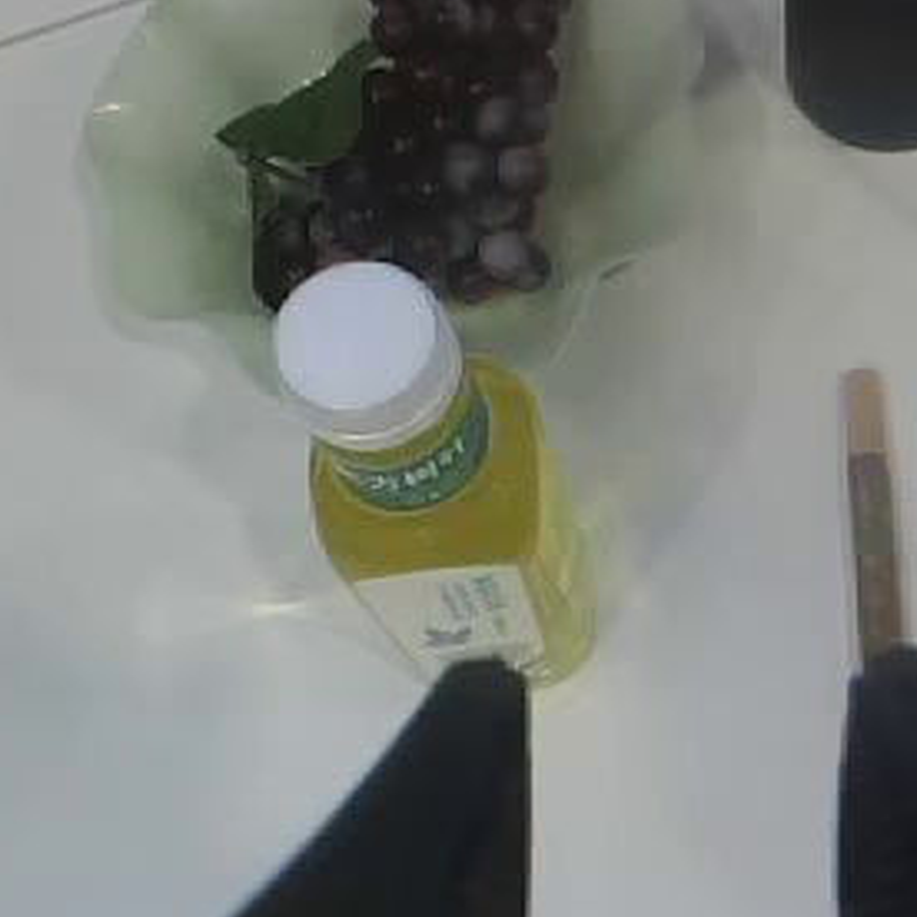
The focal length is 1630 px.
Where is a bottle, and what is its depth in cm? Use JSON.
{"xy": [440, 509], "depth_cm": 40.6}
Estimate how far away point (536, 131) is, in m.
0.577
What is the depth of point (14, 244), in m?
0.626
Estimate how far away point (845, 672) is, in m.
0.525
